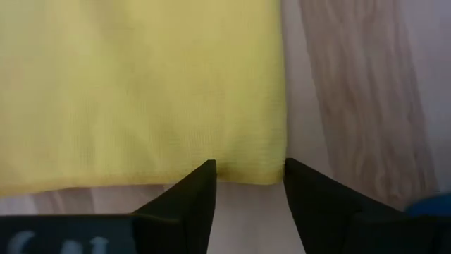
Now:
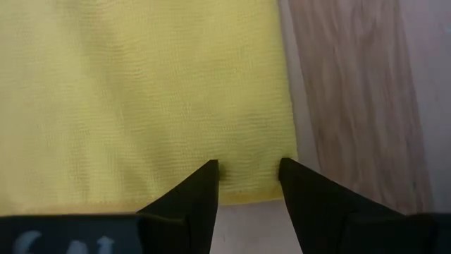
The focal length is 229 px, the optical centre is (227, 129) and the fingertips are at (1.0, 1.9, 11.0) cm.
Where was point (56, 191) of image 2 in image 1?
[61, 164]
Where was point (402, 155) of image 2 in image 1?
[404, 130]
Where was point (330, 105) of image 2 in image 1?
[335, 81]
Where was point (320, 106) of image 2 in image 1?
[325, 82]
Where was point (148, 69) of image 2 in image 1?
[159, 50]
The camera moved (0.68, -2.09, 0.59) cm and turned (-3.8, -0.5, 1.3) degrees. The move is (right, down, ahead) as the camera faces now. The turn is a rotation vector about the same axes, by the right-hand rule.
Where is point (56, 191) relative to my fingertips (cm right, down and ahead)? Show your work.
Match in image 1: (61, 164)
Lens distortion: small
Corrected for the turn = (61, 164) rotated by (3.8, 0.5, -1.3) degrees = (66, 152)
Disparity in y = 152 − 191 = -39 px
Pixels from centre = 152 − 129 = 23 px
Depth = (focal length × move down − pixels from centre × move ahead) / disparity = (229 × (-2.09) − 23 × 0.59) / (-39) = (-478.61 − 13.57) / (-39) = -492.18 / (-39) = 12.6 cm
Right of the camera = (x − centre x) × depth / focal length = (56 − 227) × 12.6 / 229 = -9.4 cm
Down from the camera = (y − centre y) × depth / focal length = (191 − 129) × 12.6 / 229 = 3.4 cm
Offset = (right, down, depth) − fingertips = (-9.4, 3.4, 12.6) − (1.0, 1.9, 11.0) = (-10.4, 1.5, 1.6) cm
Between the fingers? no
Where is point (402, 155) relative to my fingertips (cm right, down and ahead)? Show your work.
Match in image 1: (404, 130)
Lens distortion: small
Corrected for the turn = (404, 130) rotated by (3.8, 0.5, -1.3) degrees = (407, 111)
Disparity in y = 111 − 155 = -44 px
Pixels from centre = 111 − 129 = -18 px
Depth = (focal length × move down − pixels from centre × move ahead) / disparity = (229 × (-2.09) − (-18) × 0.59) / (-44) = (-478.61 − (-10.62)) / (-44) = -467.99 / (-44) = 10.6 cm
Right of the camera = (x − centre x) × depth / focal length = (402 − 227) × 10.6 / 229 = 8.1 cm
Down from the camera = (y − centre y) × depth / focal length = (155 − 129) × 10.6 / 229 = 1.2 cm
Offset = (right, down, depth) − fingertips = (8.1, 1.2, 10.6) − (1.0, 1.9, 11.0) = (7.1, -0.7, -0.4) cm
Between the fingers? no
